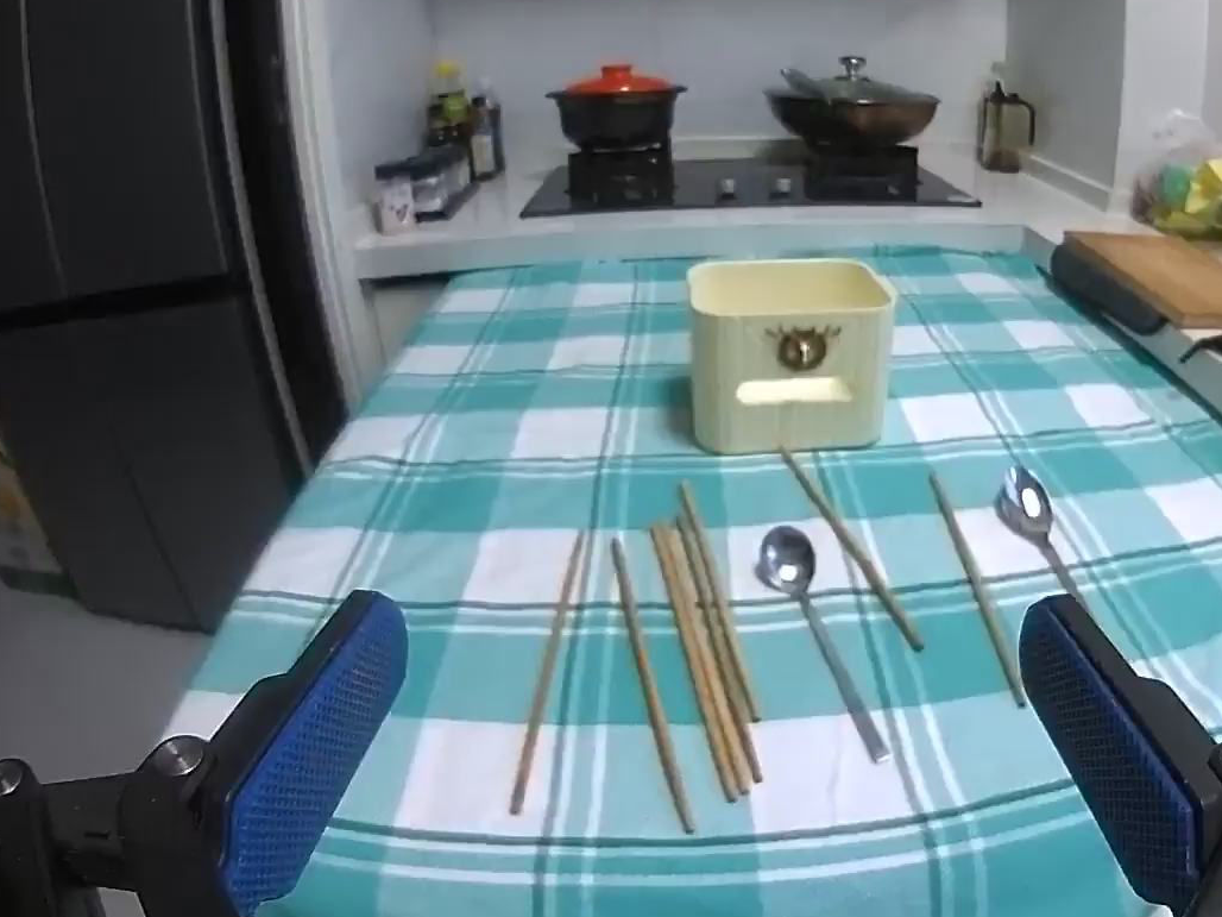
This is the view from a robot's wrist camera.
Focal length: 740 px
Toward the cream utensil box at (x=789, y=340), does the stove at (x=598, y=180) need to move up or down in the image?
Down
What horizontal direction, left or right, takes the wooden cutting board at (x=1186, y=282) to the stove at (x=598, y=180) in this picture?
Left
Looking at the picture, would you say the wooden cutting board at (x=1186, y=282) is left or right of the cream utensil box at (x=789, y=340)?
Right
